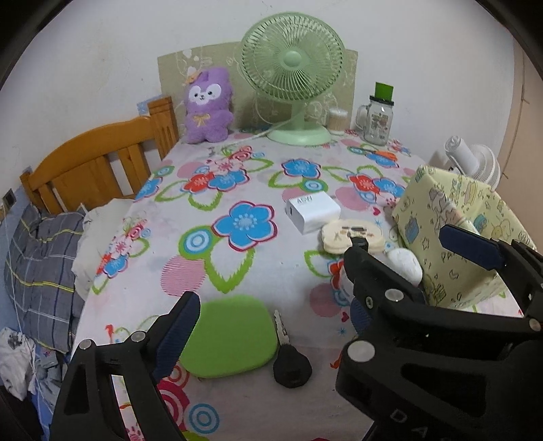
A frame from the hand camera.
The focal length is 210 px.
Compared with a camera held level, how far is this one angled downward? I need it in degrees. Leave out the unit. 42
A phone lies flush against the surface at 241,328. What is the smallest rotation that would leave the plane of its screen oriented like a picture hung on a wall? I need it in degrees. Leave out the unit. 87
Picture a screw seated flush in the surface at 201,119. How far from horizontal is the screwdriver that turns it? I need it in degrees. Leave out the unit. 14
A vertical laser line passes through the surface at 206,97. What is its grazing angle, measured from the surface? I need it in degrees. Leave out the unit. 34
